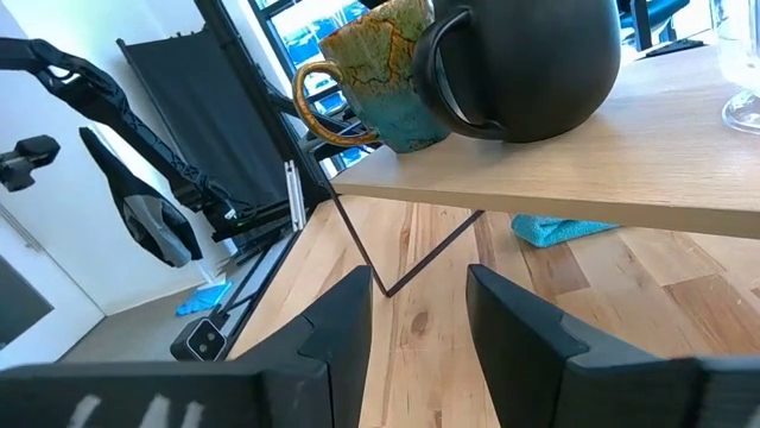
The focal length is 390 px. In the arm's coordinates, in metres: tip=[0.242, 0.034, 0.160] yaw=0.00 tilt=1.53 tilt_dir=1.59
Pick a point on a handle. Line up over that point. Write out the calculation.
Handle: at (325, 65)
Spot straight below the gripper: below the picture
Error right in the picture ≈ -0.035 m
Error up in the picture ≈ 0.224 m
Picture right, in the arm's axes = (cos(yaw), sin(yaw)) = (cos(0.00), sin(0.00)) = (1.000, 0.000)
Picture up, in the arm's axes = (-sin(yaw), cos(yaw)) = (0.000, 1.000)
Move = error right × picture right + error up × picture up = -0.035 × (1.000, 0.000) + 0.224 × (0.000, 1.000) = (-0.035, 0.224) m
Target = tip + move = (0.242, 0.034) + (-0.035, 0.224) = (0.207, 0.258) m
Distance to move = √((-0.035)² + 0.224²) = 0.227 m
Lined up before the move (within 0.02 m)? 0.227 ≥ 0.02, so no
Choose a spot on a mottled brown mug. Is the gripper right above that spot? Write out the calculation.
Mottled brown mug: at (368, 49)
Spot straight below the gripper: below the picture
Error right in the picture ≈ 0.000 m
Error up in the picture ≈ 0.211 m
Picture right, in the arm's axes = (cos(yaw), sin(yaw)) = (cos(0.00), sin(0.00)) = (1.000, 0.000)
Picture up, in the arm's axes = (-sin(yaw), cos(yaw)) = (0.000, 1.000)
Move = error right × picture right + error up × picture up = 0.000 × (1.000, 0.000) + 0.211 × (0.000, 1.000) = (0.000, 0.211) m
Target = tip + move = (0.242, 0.034) + (0.000, 0.211) = (0.242, 0.245) m
Distance to move = √(0.000² + 0.211²) = 0.211 m
Lined up (within 0.02 m)? 0.211 ≥ 0.02, so no
